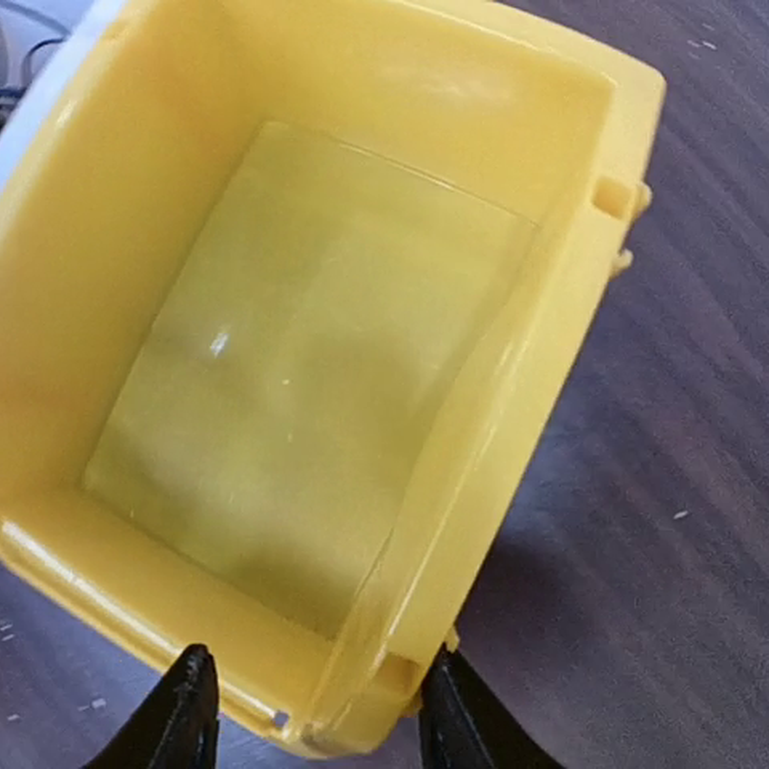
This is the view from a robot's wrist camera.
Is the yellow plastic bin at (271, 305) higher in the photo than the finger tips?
yes
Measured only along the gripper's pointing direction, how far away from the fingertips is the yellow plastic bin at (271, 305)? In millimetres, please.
103 mm
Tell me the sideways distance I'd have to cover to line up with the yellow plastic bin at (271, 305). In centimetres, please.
left by 1.4 cm
